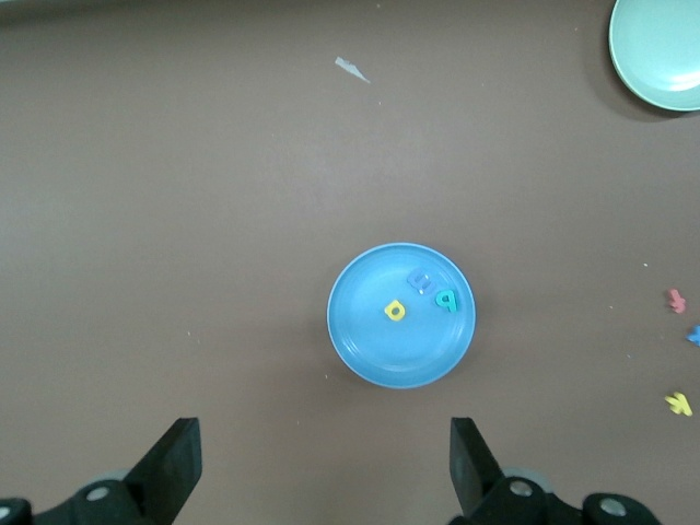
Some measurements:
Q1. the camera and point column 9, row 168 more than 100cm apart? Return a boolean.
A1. False

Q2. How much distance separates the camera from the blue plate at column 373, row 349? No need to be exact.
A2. 59cm

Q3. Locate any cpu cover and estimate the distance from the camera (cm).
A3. Cpu cover not visible

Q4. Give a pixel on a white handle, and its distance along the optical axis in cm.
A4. No white handle in this image

